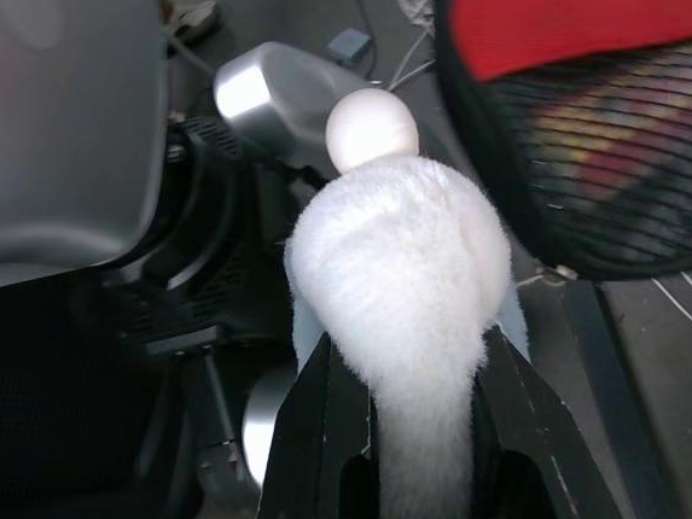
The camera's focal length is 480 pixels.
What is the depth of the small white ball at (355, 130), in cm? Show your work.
True span ≈ 1.8 cm
Edges: (325, 139), (411, 116)
Span in pixels = √((411 − 325)² + (139 − 116)²) = 89 px
Distance = focal length × true span / span in pixels = 480 × 1.8 / 89 = 9.7 cm
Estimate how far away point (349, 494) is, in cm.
6.0
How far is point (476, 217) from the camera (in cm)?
7.7
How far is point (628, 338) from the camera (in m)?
0.753
